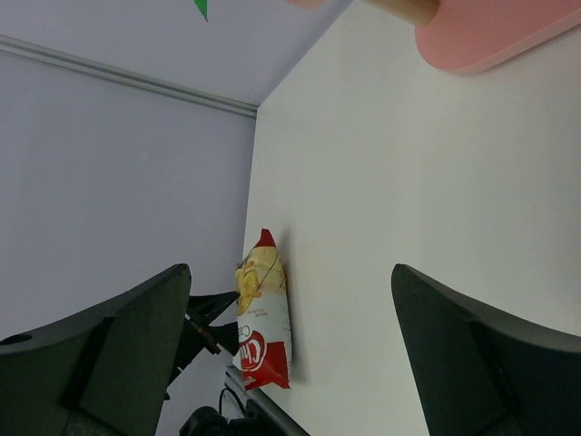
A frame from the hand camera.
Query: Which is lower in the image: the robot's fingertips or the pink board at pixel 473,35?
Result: The robot's fingertips are lower in the image.
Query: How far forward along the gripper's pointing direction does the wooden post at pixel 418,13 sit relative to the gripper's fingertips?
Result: 0.320 meters ahead.
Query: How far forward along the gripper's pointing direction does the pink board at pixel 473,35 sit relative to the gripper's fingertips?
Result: 0.256 meters ahead.
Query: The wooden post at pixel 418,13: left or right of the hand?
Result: Right, that's it.
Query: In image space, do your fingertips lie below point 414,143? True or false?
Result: True.
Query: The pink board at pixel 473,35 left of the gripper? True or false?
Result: False
